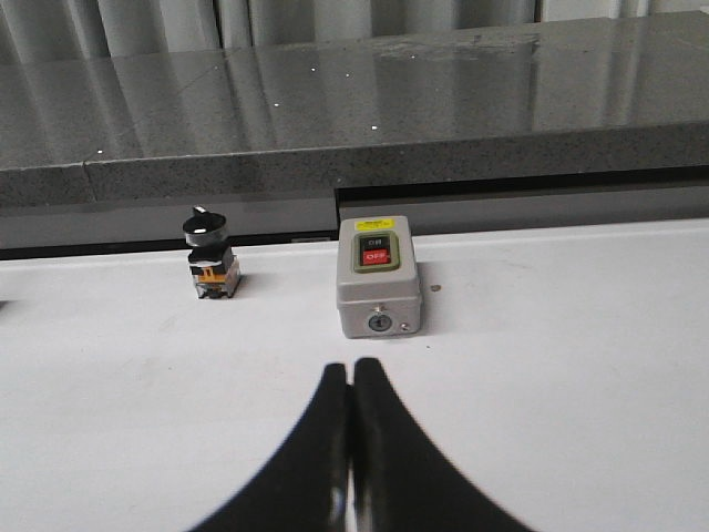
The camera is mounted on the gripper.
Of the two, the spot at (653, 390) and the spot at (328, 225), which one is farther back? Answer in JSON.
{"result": "spot at (328, 225)"}
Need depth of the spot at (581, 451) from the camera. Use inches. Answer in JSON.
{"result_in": 11.6}
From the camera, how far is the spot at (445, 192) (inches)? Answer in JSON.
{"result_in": 20.3}
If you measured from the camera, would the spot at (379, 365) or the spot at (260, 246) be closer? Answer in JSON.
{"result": "spot at (379, 365)"}
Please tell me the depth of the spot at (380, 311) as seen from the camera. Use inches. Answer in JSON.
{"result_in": 14.9}
